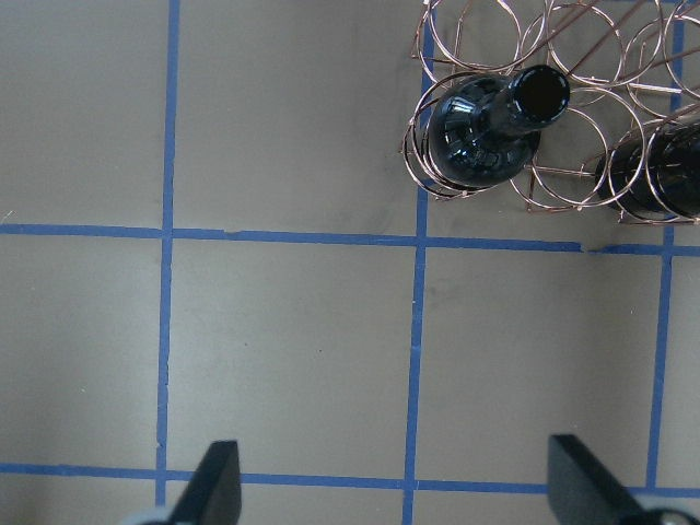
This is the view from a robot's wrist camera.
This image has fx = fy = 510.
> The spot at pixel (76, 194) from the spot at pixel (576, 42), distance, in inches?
19.6
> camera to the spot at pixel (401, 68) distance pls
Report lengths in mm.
480
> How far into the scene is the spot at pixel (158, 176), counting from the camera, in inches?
19.1
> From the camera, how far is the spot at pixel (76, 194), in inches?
19.2
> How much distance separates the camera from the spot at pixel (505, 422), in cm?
49.5
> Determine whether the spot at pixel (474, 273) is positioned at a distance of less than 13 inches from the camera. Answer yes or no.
no
